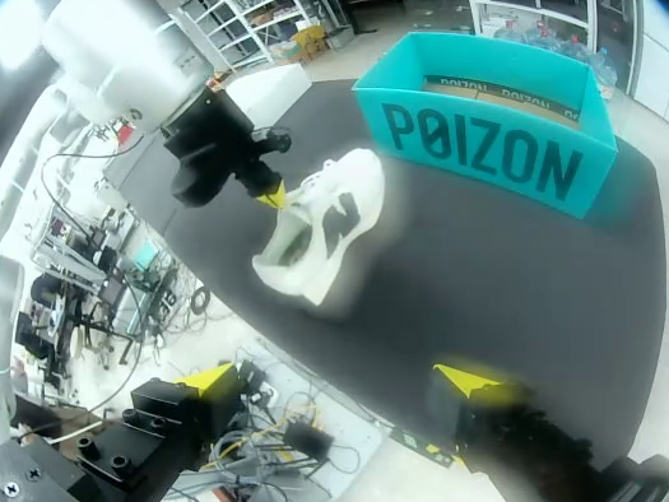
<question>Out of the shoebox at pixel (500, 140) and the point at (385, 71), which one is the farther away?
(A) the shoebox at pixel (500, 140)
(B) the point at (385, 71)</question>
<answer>(B) the point at (385, 71)</answer>
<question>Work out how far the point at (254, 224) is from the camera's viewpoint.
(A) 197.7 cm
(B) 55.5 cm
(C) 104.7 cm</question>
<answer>(B) 55.5 cm</answer>
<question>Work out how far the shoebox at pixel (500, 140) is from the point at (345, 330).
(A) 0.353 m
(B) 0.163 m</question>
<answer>(A) 0.353 m</answer>
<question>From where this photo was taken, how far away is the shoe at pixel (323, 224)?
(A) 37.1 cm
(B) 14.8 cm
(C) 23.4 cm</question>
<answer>(A) 37.1 cm</answer>
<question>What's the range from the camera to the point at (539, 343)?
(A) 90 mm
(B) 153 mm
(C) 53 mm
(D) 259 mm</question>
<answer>(D) 259 mm</answer>
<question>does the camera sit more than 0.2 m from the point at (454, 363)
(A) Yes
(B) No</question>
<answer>(A) Yes</answer>
